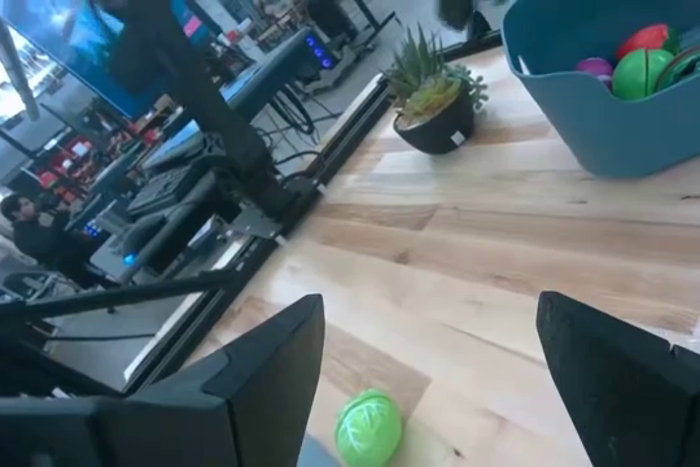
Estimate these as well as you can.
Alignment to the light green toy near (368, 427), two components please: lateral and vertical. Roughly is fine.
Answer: 3cm left and 16cm down should do it.
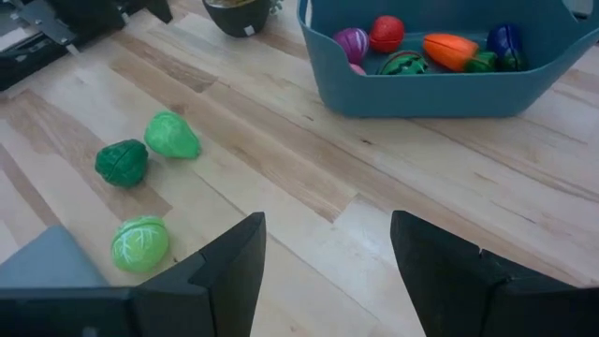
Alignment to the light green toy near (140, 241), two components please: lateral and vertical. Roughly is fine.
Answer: 15cm left and 10cm down should do it.
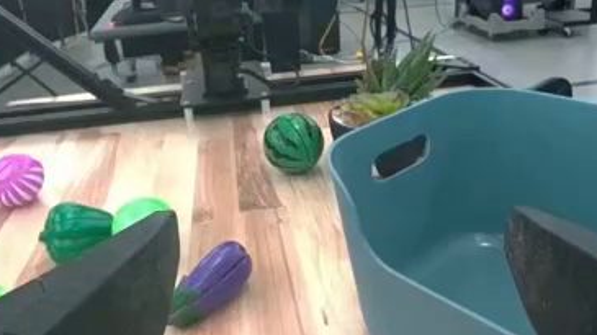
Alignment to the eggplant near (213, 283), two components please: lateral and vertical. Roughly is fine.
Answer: 6cm left and 16cm down should do it.
